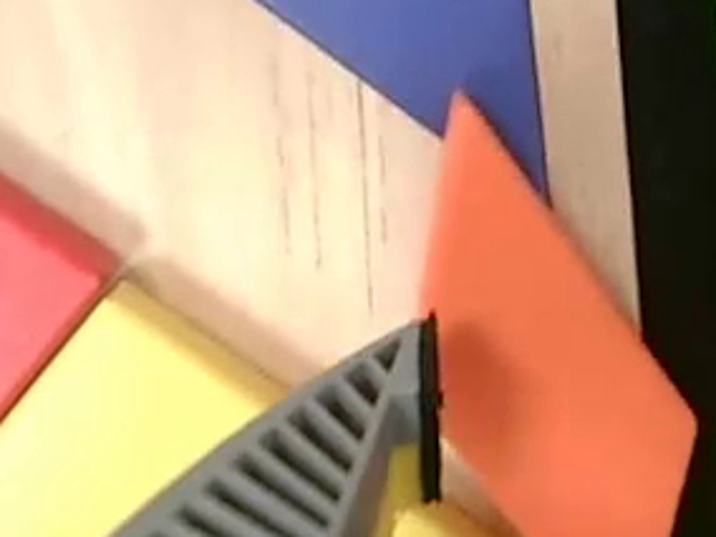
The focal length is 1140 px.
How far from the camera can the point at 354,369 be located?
115 millimetres

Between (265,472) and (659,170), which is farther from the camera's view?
(659,170)

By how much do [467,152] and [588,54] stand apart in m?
0.019

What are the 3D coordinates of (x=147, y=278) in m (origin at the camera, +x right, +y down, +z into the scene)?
(-0.026, 0.001, 0.148)

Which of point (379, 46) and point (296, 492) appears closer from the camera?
point (296, 492)

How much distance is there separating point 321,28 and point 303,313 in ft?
0.121

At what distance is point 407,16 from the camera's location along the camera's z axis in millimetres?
136

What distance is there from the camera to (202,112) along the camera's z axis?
14.3 centimetres

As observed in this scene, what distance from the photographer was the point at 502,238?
0.143 meters

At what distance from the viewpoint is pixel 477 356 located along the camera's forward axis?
147 mm

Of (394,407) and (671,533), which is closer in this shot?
(394,407)

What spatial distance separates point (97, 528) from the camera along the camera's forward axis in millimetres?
154

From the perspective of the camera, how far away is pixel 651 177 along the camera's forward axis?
0.476 ft

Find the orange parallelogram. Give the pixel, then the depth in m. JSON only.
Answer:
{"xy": [543, 376], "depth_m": 0.148}

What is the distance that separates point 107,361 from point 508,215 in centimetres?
5.2

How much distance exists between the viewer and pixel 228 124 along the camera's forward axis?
0.469ft

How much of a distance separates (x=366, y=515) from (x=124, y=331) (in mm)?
54

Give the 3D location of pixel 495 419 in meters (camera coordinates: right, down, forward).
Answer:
(0.018, 0.020, 0.150)
